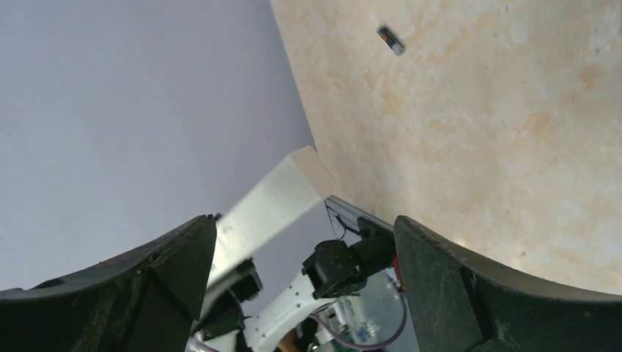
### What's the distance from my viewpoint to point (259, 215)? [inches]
6.9 in

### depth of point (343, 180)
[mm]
677 mm

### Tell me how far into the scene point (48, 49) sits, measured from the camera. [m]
0.621 m

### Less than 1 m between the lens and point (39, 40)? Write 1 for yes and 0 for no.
1

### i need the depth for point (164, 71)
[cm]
69.1 cm

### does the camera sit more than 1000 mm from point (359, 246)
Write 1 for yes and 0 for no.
0

